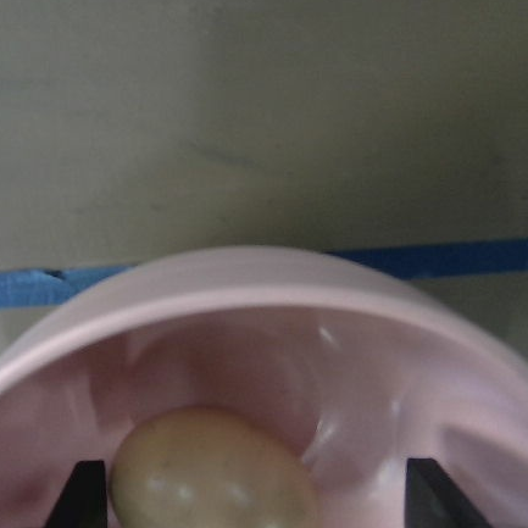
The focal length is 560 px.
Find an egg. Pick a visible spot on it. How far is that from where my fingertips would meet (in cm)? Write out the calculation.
Where the fingertips would meet: at (253, 480), depth ~ 16.0 cm
Egg: at (210, 494), depth ~ 12.4 cm
Forward = object depth - fingertip depth = 12.4 - 16.0 = -3.6 cm
Right of the fingertips ~ -1.2 cm
Down from the fingertips ~ -1.0 cm
Straight-line distance = sqrt(forward**2 + right**2 + down**2) = sqrt((-3.6)**2 + (-1.2)**2 + (-1.0)**2) = 3.9 cm
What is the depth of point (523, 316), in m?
0.16
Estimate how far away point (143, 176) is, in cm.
12.9
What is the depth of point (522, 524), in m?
0.12
